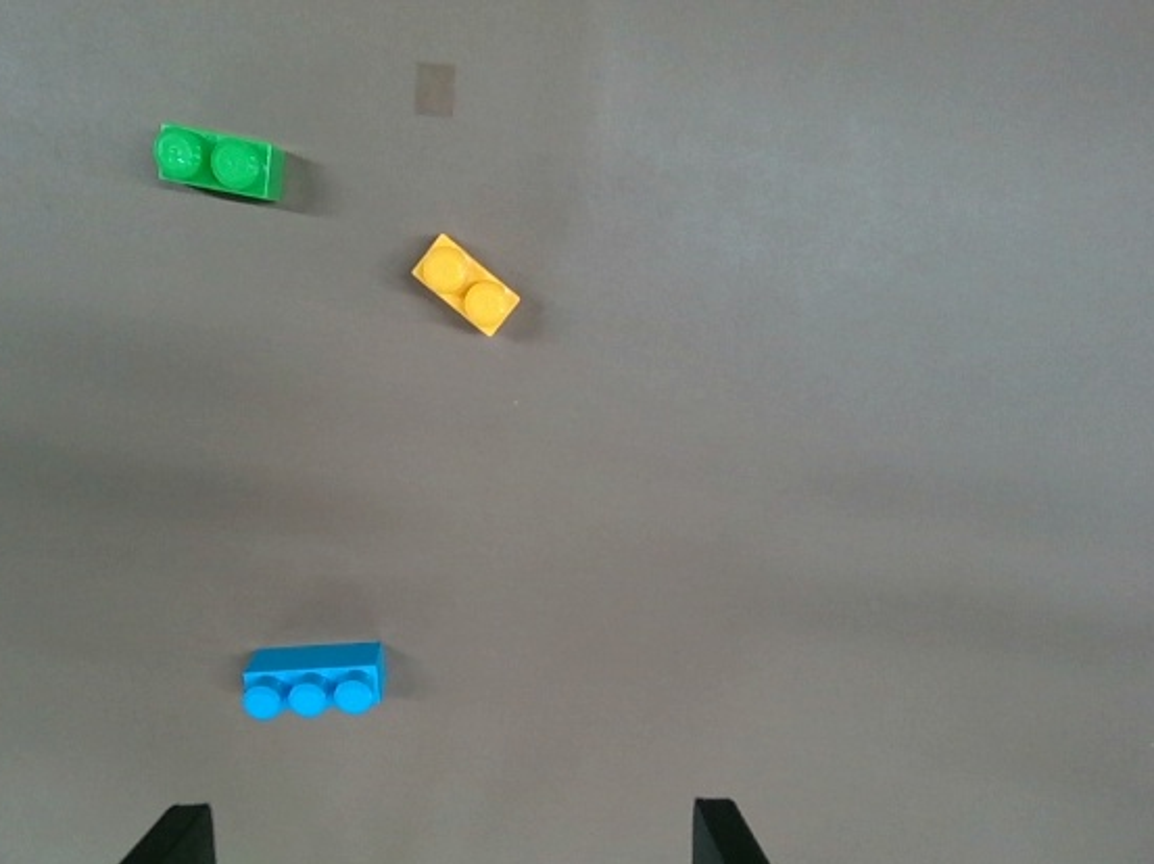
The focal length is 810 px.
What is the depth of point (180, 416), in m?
0.553
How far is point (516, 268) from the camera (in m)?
0.532
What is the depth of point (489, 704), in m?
0.635
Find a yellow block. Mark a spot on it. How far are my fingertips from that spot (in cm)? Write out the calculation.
Where the fingertips would meet: at (458, 815), depth ≈ 16.4 cm
Yellow block: at (464, 282), depth ≈ 49.6 cm
Ahead = object depth − fingertip depth = 49.6 − 16.4 = 33.2 cm
Right of the fingertips ≈ -1.7 cm
Down from the fingertips ≈ -20.2 cm
Straight-line distance = √(ahead² + right² + down²) = √(33.2² + (-1.7)² + (-20.2)²) = 38.9 cm
